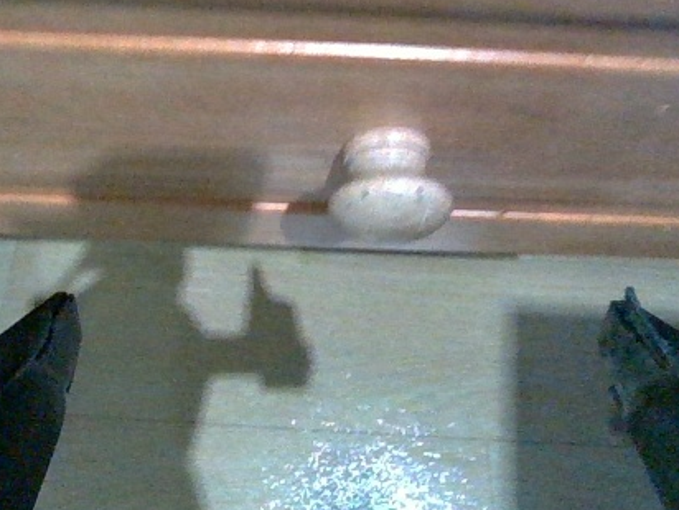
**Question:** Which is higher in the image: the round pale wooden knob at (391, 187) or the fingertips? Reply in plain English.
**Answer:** The round pale wooden knob at (391, 187) is higher in the image.

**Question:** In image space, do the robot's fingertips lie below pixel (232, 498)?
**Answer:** No.

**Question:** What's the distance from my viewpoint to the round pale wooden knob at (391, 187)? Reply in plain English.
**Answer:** About 4.6 in.

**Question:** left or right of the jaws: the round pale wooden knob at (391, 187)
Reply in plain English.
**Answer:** Easy: right.

